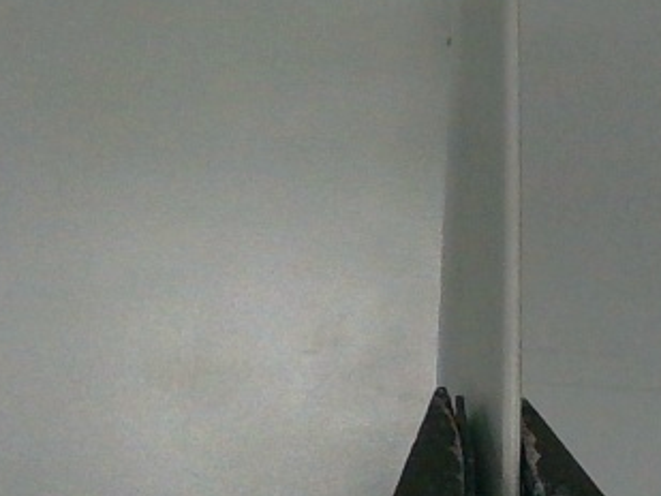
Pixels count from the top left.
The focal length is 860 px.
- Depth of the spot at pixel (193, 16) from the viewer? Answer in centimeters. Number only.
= 13.6
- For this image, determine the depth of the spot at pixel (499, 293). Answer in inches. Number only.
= 3.9
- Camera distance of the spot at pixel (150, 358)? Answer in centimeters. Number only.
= 11.2
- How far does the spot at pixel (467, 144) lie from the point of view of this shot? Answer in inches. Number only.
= 4.6
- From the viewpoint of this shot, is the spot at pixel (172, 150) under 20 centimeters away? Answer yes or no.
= yes
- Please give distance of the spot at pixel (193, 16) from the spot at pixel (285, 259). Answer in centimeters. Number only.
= 4.6
